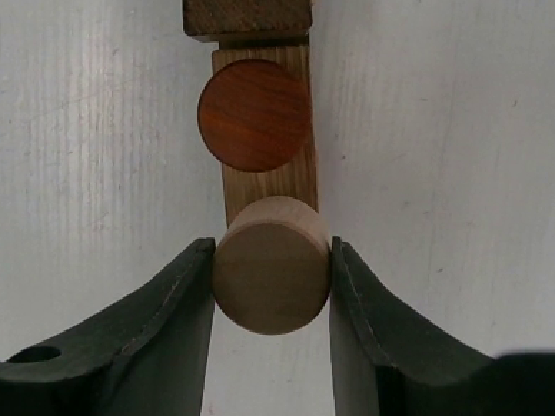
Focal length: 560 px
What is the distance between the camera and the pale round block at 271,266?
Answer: 135 mm.
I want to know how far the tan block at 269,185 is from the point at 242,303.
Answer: 50 mm.
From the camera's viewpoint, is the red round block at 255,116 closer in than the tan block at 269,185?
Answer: Yes.
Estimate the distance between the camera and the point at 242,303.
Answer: 137 mm.
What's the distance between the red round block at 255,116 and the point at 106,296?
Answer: 126 mm.
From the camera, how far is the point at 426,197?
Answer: 223 mm.
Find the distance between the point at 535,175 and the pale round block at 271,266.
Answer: 139 mm.
